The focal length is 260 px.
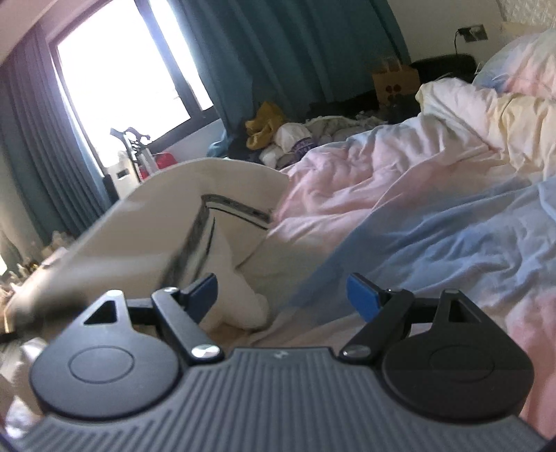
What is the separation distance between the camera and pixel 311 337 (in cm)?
24.0

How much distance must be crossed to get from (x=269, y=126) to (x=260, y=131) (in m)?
0.08

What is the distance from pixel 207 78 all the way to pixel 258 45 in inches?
14.59

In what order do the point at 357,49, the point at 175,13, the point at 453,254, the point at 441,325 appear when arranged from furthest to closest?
the point at 357,49 → the point at 175,13 → the point at 453,254 → the point at 441,325

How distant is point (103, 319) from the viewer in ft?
0.22

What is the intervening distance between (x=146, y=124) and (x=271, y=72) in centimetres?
96.3

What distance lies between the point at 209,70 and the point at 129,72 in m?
0.75

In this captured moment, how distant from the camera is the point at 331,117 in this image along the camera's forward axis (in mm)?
1135

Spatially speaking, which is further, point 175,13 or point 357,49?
point 357,49

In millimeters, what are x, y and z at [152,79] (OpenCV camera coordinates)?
(-935, -977, 1484)

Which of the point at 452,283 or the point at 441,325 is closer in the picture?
the point at 441,325

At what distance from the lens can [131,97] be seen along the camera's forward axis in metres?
1.50

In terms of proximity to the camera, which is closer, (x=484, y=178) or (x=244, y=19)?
(x=484, y=178)

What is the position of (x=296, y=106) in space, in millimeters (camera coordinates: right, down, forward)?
(75, -682, 1493)

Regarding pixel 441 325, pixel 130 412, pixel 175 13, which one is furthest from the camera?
pixel 175 13

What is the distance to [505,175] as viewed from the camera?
0.27 metres

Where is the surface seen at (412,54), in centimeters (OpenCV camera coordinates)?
(92.1, -117.0, 143.2)

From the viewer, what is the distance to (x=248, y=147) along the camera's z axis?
121.0cm

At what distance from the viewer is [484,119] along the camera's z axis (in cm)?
39.2

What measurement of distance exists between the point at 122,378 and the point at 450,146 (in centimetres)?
53.2

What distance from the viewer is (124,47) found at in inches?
52.25

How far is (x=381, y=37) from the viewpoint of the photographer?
4.583ft

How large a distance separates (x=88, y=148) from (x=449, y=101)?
2.00 meters
